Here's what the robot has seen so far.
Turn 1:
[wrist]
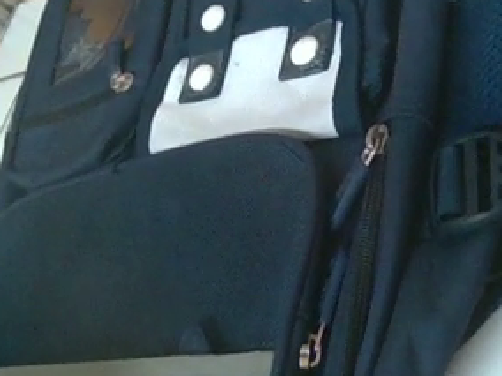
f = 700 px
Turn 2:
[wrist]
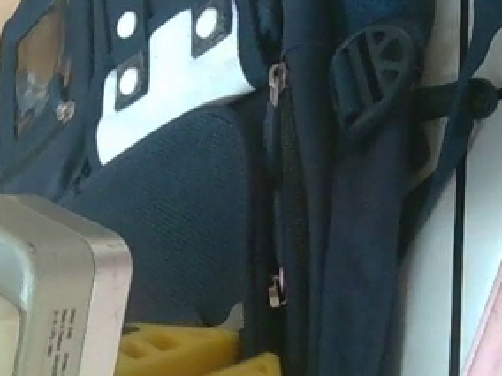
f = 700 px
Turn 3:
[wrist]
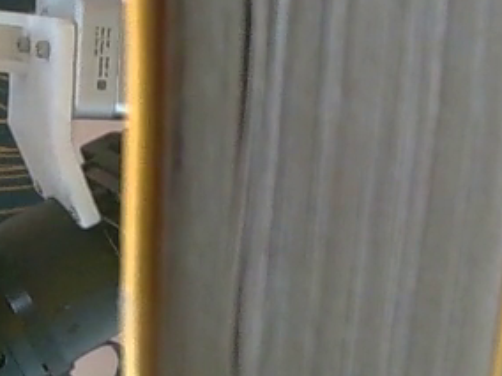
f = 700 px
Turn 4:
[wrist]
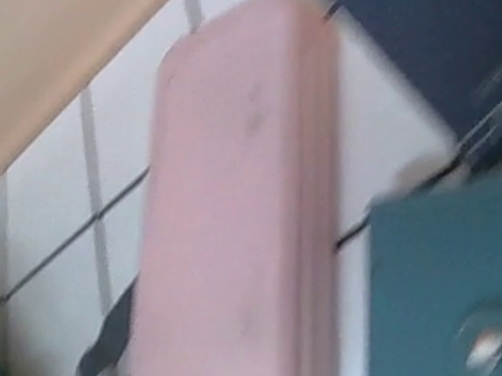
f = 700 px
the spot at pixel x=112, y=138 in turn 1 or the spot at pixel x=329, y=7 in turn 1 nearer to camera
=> spot at pixel x=329, y=7 in turn 1
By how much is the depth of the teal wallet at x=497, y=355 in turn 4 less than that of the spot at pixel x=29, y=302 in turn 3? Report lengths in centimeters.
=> 5.3
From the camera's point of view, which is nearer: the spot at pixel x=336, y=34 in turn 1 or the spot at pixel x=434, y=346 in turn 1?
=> spot at pixel x=434, y=346 in turn 1
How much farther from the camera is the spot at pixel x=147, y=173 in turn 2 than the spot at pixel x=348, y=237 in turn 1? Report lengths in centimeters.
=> 5.7
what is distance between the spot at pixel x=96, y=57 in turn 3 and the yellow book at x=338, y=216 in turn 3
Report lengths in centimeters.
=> 20.2
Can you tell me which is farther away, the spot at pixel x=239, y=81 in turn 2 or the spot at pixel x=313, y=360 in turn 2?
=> spot at pixel x=239, y=81 in turn 2
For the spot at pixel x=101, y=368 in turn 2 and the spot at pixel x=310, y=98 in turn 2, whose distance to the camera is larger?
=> spot at pixel x=310, y=98 in turn 2
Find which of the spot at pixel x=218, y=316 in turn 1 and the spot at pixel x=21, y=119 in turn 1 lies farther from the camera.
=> spot at pixel x=21, y=119 in turn 1
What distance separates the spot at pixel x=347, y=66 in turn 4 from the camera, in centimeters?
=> 28.6
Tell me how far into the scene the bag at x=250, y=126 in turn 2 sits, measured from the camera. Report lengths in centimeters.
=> 26.3
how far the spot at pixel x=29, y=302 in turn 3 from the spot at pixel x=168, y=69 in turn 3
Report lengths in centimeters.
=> 21.1
